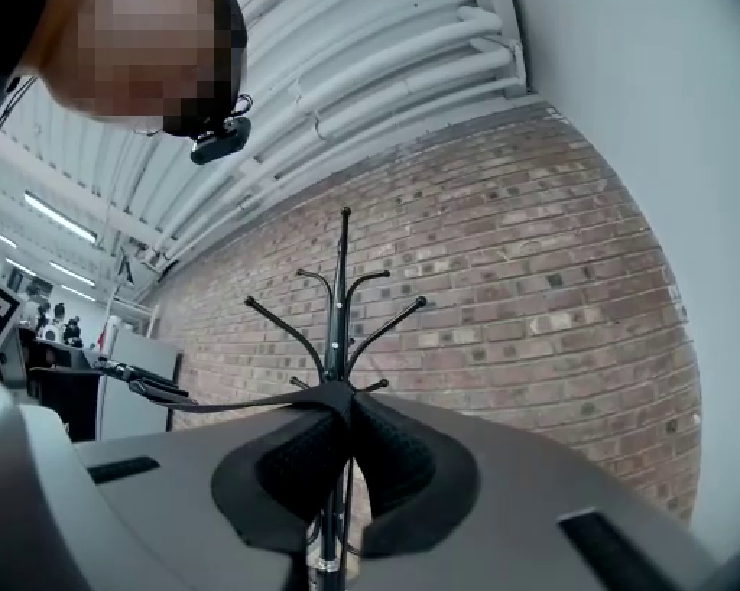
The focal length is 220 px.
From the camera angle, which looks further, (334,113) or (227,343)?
(227,343)

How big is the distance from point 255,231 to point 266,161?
0.55 metres

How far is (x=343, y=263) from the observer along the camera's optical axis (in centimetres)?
49.4

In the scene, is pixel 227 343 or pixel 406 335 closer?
pixel 406 335

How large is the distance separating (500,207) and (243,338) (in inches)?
52.18

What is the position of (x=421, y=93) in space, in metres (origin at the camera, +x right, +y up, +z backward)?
(0.262, 0.934, -0.776)

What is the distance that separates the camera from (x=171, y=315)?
1.84 metres

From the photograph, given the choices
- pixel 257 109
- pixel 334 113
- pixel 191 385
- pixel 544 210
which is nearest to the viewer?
pixel 544 210

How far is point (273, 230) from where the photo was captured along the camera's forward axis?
4.320 feet

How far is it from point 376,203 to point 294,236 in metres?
0.52

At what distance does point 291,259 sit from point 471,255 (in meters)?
0.87

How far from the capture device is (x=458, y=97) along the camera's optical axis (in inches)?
30.87

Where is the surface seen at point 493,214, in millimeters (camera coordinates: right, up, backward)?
(436, 276, -686)

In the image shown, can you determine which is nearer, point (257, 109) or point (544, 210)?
point (544, 210)

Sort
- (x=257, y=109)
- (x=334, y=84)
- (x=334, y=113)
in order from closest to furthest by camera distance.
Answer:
(x=334, y=84) → (x=334, y=113) → (x=257, y=109)

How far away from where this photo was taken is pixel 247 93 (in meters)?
0.95

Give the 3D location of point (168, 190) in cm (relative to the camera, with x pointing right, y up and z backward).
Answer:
(-206.4, 107.9, -155.4)

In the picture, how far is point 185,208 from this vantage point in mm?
1351

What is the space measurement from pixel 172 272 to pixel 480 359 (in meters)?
3.74

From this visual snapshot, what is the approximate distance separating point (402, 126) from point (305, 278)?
1011 millimetres

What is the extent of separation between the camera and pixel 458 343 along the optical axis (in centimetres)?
60.6

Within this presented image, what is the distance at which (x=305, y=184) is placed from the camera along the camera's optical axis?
1.32m

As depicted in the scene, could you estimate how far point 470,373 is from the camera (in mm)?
564
